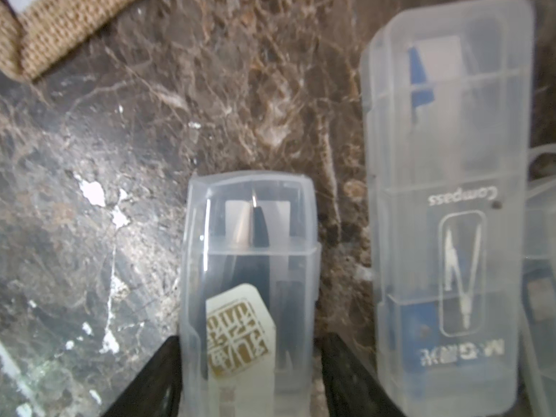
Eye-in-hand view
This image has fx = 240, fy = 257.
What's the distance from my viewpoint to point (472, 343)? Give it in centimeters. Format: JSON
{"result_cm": 9.0}

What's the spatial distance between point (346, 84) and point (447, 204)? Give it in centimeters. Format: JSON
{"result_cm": 4.9}

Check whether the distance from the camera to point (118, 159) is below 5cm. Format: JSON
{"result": false}

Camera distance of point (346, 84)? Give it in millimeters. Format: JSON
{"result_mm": 88}

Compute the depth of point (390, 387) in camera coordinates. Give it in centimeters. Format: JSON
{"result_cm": 9.4}

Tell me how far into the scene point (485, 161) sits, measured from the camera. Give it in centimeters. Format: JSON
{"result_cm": 8.1}

